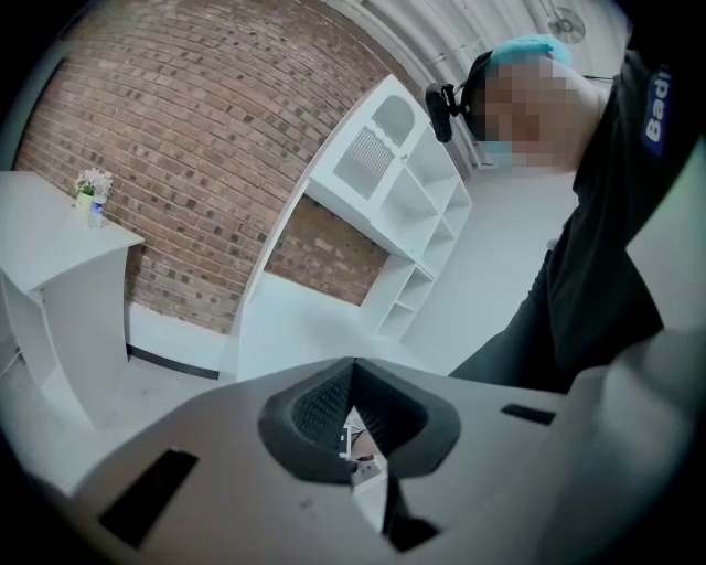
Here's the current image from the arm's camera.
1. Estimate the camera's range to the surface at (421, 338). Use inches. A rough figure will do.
50 in.
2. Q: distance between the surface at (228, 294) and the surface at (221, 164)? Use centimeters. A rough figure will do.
64 cm.
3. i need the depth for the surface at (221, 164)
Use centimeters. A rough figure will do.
54 cm.
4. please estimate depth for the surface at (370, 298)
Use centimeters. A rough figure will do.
110 cm.
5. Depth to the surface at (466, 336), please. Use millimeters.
1051 mm.
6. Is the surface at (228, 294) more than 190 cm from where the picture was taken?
No.
